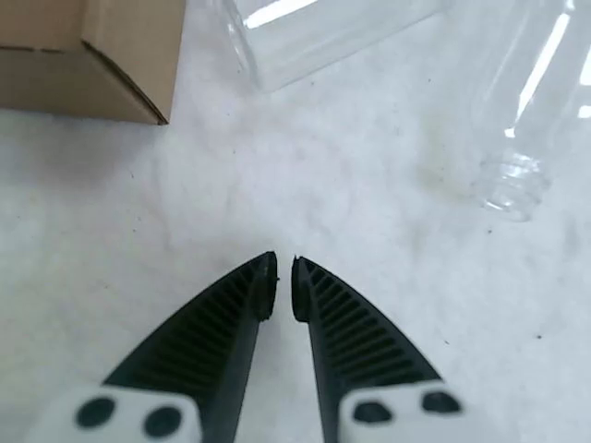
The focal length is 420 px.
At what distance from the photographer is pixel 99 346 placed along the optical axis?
0.15m

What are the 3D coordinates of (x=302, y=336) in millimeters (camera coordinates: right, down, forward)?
(0, 42, 151)

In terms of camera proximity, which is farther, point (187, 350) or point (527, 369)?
point (527, 369)

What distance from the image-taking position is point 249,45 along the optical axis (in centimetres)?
16.6

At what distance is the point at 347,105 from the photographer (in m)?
0.17

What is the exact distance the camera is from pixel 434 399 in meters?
0.08

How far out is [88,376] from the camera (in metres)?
0.15

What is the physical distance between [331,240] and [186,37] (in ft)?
0.33

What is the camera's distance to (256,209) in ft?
0.53

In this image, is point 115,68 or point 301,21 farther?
point 301,21

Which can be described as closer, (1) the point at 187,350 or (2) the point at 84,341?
(1) the point at 187,350

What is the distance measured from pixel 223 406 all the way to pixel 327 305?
0.04m

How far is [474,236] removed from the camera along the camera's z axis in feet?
0.53

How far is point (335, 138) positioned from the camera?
0.17 meters

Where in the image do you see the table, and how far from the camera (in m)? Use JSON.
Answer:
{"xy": [138, 203], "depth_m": 0.160}

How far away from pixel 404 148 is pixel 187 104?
8.7 centimetres

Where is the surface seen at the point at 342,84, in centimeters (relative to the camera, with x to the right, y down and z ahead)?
(1.6, -5.5, 16.7)

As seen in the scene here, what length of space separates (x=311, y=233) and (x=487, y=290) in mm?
70
